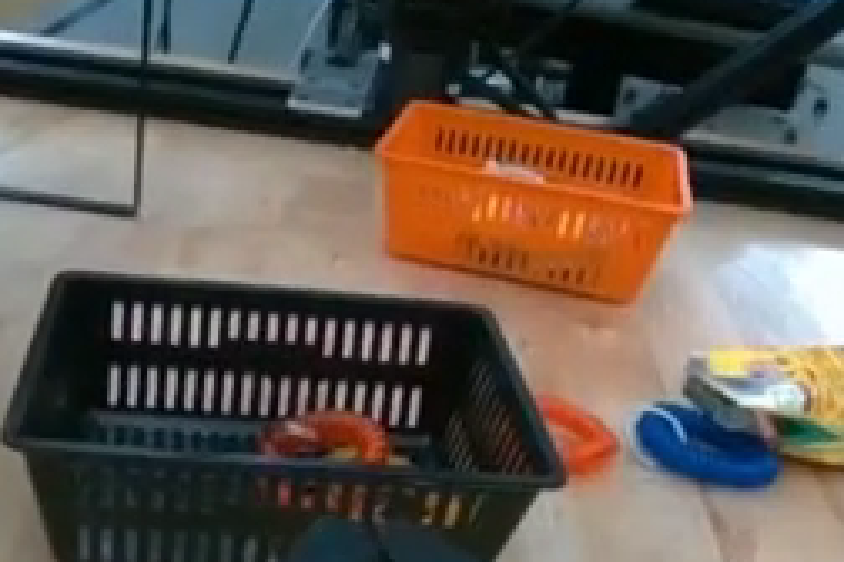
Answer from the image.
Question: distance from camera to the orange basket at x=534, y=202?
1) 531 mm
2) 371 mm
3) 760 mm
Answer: 1)

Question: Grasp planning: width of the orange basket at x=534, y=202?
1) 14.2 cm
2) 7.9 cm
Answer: 1)

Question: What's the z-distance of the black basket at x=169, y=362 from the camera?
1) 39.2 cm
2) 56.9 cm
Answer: 1)

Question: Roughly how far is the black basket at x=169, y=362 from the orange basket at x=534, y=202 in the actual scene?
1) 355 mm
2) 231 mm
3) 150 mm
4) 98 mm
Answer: 2)

